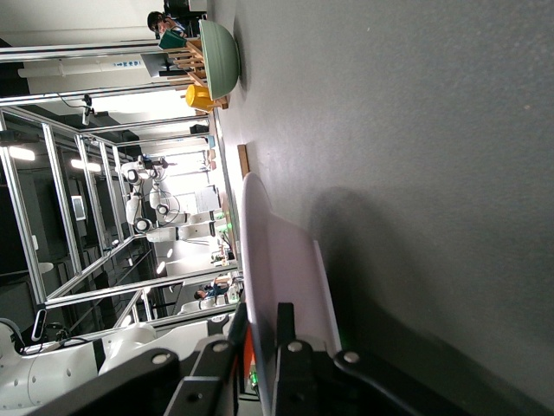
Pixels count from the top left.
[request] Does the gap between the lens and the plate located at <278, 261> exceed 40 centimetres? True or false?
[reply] false
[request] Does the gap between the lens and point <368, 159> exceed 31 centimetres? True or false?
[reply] false
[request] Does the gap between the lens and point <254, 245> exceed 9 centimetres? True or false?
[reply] true
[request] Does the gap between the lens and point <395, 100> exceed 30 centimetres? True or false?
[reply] false
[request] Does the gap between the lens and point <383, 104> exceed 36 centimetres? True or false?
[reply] false
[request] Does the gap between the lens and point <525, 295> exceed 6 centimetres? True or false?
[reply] true
